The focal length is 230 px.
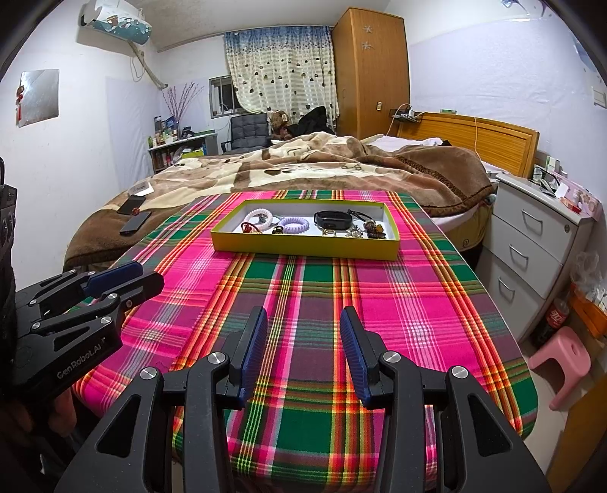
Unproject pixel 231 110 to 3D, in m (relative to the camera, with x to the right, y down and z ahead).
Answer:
(-0.860, -1.761, 2.386)

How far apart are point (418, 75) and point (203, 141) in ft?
7.623

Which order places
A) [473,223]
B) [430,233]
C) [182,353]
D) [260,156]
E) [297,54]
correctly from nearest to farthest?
[182,353]
[430,233]
[473,223]
[260,156]
[297,54]

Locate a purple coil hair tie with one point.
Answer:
(294, 225)

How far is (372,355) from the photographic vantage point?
80mm

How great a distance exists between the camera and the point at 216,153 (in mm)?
2416

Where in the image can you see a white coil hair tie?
[258, 217]

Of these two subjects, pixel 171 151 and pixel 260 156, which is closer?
pixel 260 156

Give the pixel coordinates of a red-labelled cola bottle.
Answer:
[556,317]

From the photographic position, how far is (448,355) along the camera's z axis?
0.176m

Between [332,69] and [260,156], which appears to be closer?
[260,156]

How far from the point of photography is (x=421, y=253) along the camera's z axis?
1.064ft

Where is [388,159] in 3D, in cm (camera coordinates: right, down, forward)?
(44.8, -49.4, 108.1)

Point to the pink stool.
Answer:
[562, 358]

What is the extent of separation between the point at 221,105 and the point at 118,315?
3.062 metres

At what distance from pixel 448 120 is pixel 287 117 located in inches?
70.32

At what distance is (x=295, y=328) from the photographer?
0.732ft

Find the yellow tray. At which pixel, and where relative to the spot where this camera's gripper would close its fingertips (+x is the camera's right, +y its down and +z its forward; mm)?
[304,248], offset (2, -44, 199)

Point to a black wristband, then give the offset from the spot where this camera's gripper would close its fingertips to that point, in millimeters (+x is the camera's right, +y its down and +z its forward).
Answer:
(334,220), offset (53, -93, 258)

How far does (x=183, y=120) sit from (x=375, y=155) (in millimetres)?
2448

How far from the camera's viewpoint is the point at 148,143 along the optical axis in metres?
2.002

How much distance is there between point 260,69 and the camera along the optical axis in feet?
6.907

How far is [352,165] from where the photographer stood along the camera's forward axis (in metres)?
1.107
